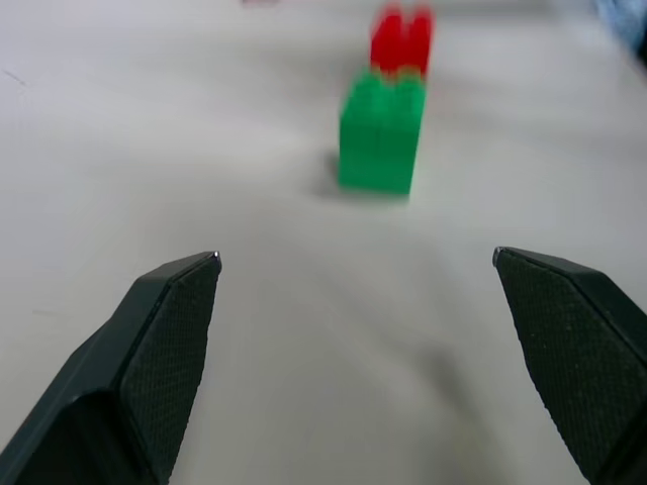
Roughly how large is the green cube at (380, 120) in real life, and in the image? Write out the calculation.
Physical size ≈ 4.8 cm
Opposite edges: (372, 189), (386, 81)
Apparent size = √((386 - 372)² + (189 - 81)²) = 109 px
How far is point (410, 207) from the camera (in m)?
0.16
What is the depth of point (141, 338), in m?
0.06
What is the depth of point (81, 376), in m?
0.06
